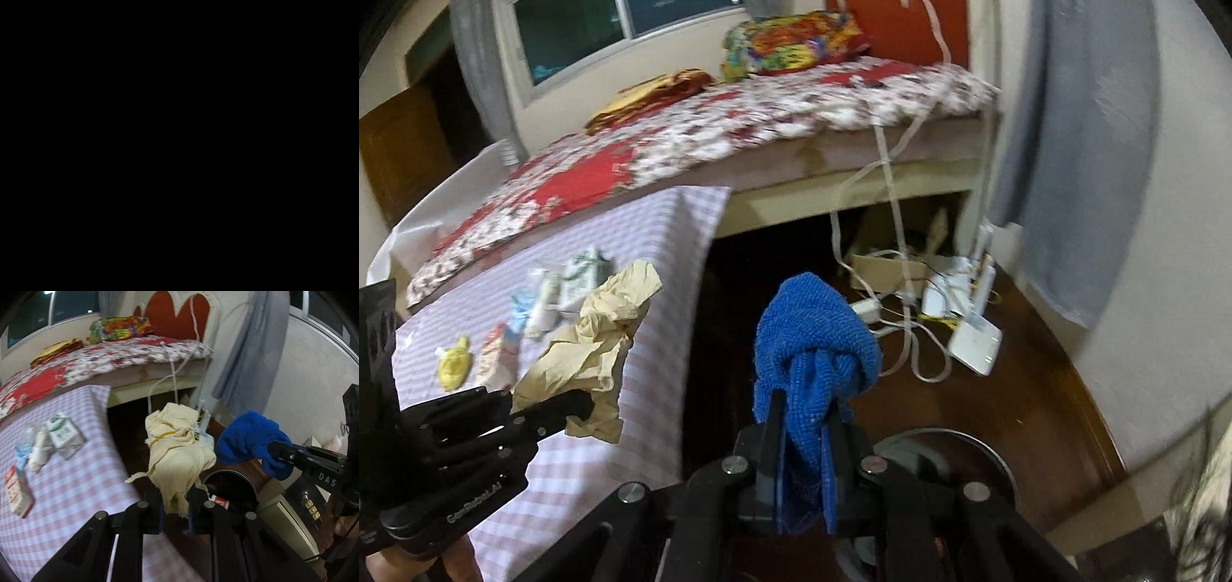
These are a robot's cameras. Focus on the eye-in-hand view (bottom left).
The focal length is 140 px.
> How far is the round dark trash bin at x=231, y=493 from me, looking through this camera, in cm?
I'd say 55.2 cm.
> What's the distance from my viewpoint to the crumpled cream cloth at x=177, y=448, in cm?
Maybe 11.3 cm.
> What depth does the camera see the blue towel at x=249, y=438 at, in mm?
169 mm, roughly.
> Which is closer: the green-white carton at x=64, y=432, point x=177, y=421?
Point x=177, y=421 sits closer.
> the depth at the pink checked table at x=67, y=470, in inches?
Its depth is about 7.6 in.
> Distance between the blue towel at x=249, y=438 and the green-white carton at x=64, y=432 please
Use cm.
Somewhere around 32.1 cm.
